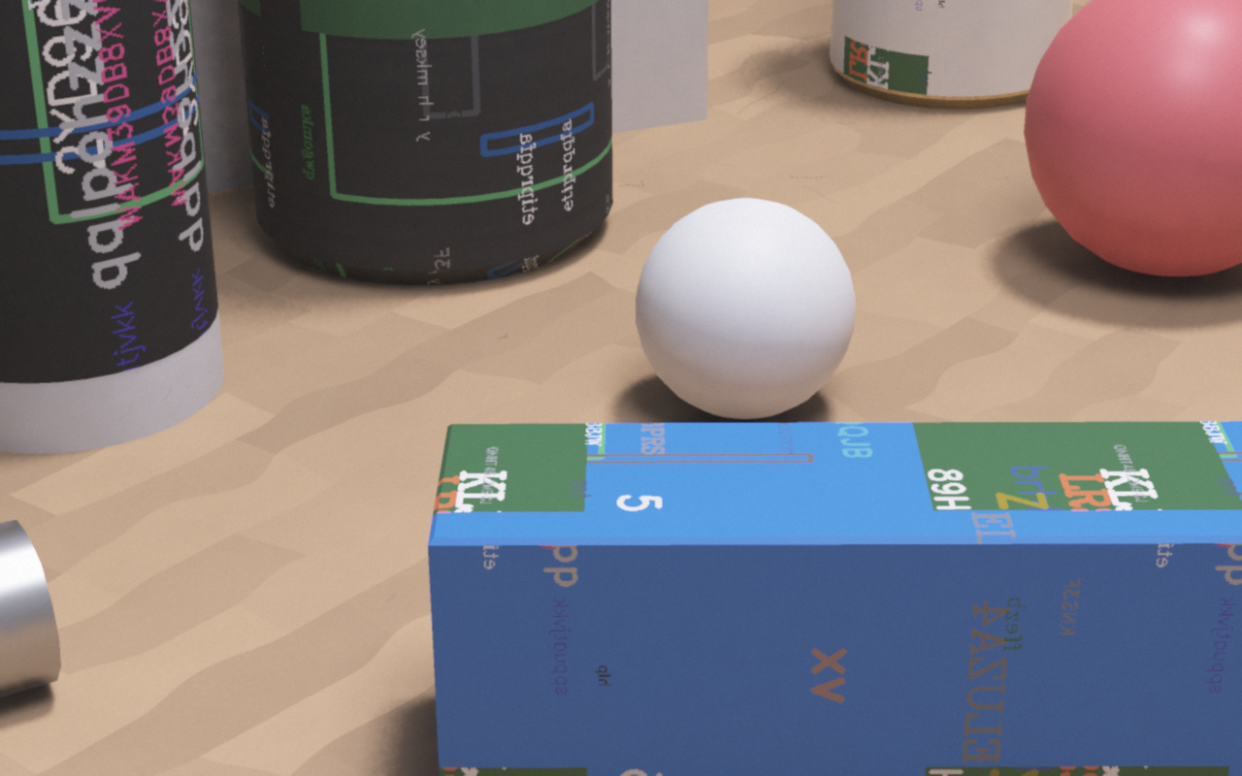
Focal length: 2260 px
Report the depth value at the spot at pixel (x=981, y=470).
The range from the camera to the spot at pixel (x=981, y=470) is 12.8 in.
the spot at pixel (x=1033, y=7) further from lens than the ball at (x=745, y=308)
Yes.
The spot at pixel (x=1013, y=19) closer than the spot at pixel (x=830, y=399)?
No.
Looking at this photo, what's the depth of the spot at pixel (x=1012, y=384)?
The estimated depth of the spot at pixel (x=1012, y=384) from the camera is 18.1 in.
